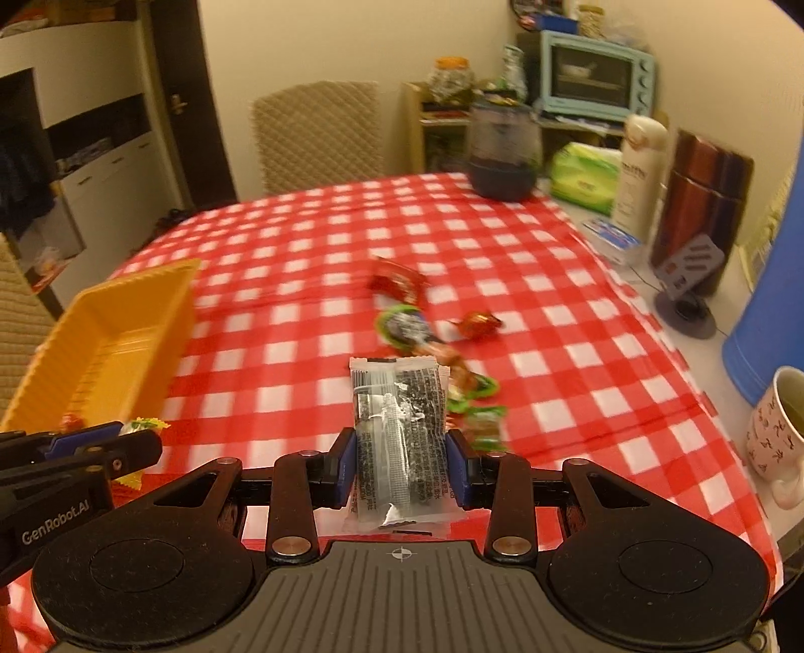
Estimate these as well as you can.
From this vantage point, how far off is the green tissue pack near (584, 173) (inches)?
about 20.8 inches
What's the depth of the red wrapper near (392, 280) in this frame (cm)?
about 36.5 centimetres
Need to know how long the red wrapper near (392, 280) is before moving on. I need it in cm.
about 5.9 centimetres
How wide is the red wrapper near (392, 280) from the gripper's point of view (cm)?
about 3.4 centimetres
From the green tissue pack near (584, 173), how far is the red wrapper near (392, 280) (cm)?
about 42.3 centimetres
